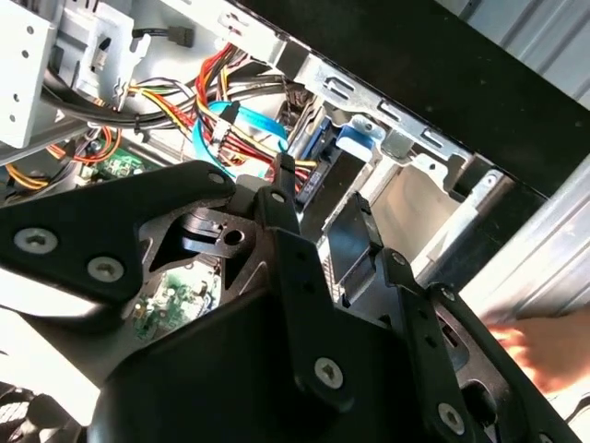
Tell me which of the spot at pixel 472,329 and the spot at pixel 324,113 is more distant from the lens.

the spot at pixel 324,113

Can you tell me whether the spot at pixel 348,254 or the spot at pixel 131,61 is closer to the camera?

the spot at pixel 348,254

What is the distance between the camera and the spot at pixel 456,247?

172 mm

How far does the camera sit from the spot at pixel 74,41?

288 mm

Is the spot at pixel 501,36 nearer than 130 mm to the camera or not?

no

In the actual world, the spot at pixel 324,113 is how far from the spot at pixel 456,247?

91 mm

